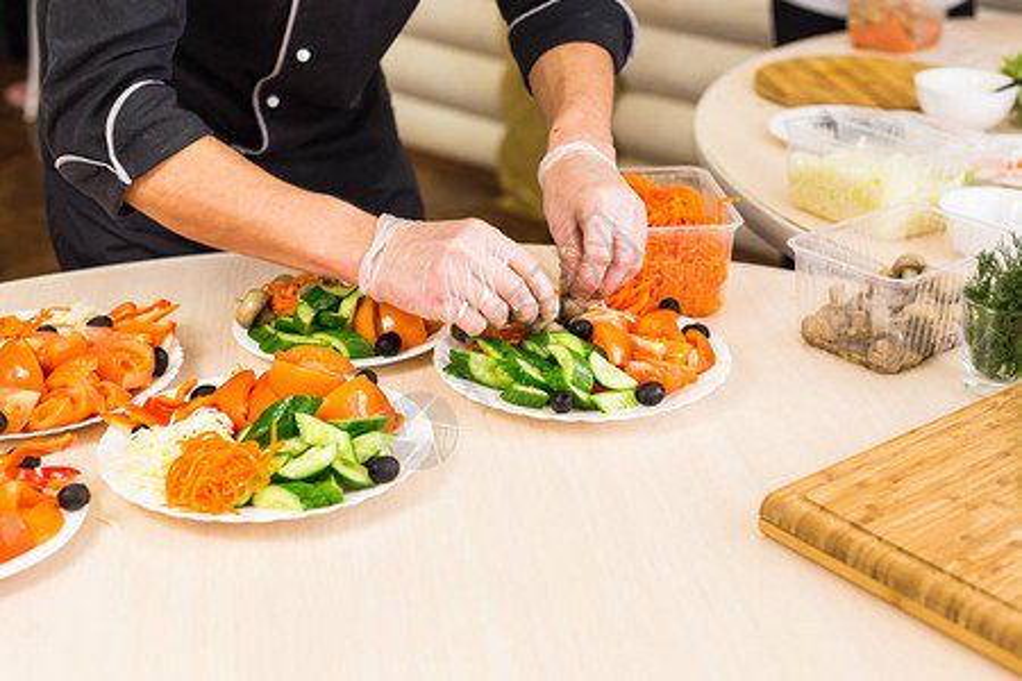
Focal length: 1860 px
The sliced tomato at (316, 359) lies at a distance from the plastic food container at (889, 284) of about forty-one centimetres.
The distance between the lens and the plastic food container at (889, 284) is one hundred thirty-three centimetres.
The Euclidean distance from the clear plastic glove at (455, 273) to the plate of sliced tomato at (253, 414) measures seventeen centimetres.
The photo places the white plate at (403, 452) at a depth of one hundred twenty-four centimetres.
The camera's distance to the sliced tomato at (316, 359) comes out to one hundred thirty centimetres.
The surface at (366, 262) has a depth from the camera of one hundred thirty-three centimetres.
